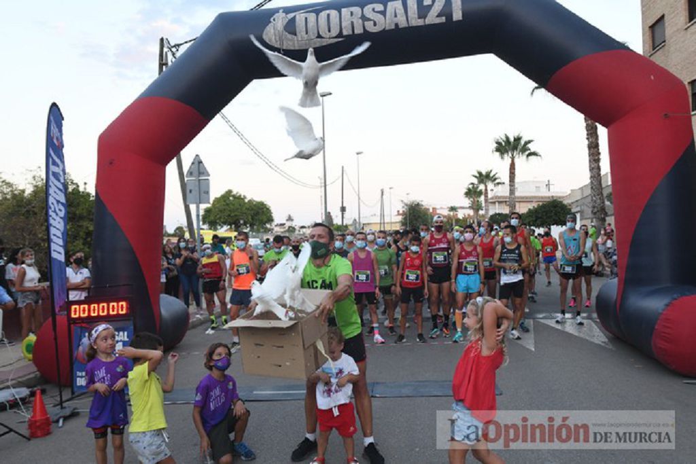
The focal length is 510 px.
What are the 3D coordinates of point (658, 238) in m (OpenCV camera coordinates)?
(3.85, 0.08, 6.35)

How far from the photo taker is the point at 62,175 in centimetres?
634

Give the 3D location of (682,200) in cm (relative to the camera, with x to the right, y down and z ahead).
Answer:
(416, -40, 636)

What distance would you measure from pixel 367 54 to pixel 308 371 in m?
5.55

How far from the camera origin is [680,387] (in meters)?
5.46

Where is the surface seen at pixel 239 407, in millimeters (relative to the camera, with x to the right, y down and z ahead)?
(-893, 1449, 4215)

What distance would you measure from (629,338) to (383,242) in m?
4.34

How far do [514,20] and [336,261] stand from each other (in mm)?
4802

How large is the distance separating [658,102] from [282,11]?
5.22 m

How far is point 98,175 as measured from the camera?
7.36 meters

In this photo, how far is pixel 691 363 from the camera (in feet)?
18.3

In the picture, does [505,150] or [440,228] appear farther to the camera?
[505,150]

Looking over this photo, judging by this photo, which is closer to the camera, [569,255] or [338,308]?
[338,308]

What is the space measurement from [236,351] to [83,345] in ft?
8.59

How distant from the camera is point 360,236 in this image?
934 centimetres

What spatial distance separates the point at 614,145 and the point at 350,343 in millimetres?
4964

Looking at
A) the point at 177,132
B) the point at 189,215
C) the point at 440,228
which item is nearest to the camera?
the point at 177,132

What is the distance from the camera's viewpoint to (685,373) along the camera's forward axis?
18.8 ft

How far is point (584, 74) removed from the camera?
6785 mm

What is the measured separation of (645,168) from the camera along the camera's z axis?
649 cm

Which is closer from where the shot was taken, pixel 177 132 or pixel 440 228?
pixel 177 132

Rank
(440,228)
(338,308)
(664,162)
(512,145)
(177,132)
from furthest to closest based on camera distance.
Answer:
1. (512,145)
2. (440,228)
3. (177,132)
4. (664,162)
5. (338,308)

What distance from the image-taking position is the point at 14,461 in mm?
4359
